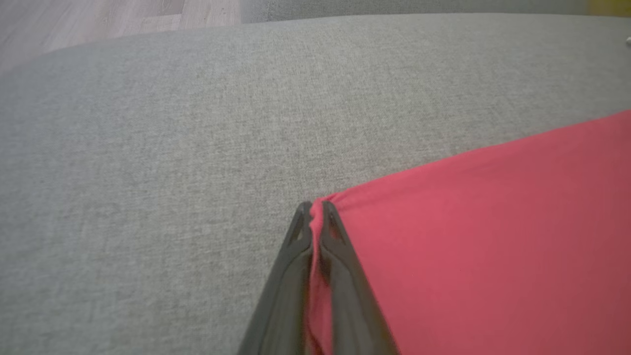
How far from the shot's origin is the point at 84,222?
10.1cm

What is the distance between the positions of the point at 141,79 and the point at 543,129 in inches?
9.06

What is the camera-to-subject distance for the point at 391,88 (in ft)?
0.446

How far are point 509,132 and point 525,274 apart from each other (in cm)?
7.1

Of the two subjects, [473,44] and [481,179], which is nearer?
[481,179]

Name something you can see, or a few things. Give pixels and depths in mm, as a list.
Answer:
- shirt [493, 246]: 90 mm
- grey seat [148, 147]: 119 mm
- pale wooden floor [123, 19]: 810 mm

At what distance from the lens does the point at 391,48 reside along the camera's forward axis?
15.7 cm

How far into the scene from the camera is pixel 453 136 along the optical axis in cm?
11.7

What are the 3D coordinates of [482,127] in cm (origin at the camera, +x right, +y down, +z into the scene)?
(8.5, -2.9, 12.0)

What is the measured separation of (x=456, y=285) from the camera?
0.084 metres

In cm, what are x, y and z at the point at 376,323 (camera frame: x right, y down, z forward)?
(1.4, 3.2, 5.6)

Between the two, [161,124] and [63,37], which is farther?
[63,37]

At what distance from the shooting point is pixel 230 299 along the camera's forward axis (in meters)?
0.085

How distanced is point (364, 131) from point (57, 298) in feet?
0.479

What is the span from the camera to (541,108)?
0.127 meters

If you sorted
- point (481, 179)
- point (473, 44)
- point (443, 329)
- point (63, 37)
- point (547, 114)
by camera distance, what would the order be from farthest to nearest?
point (63, 37), point (473, 44), point (547, 114), point (481, 179), point (443, 329)

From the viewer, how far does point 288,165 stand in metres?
0.111

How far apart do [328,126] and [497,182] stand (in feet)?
0.265
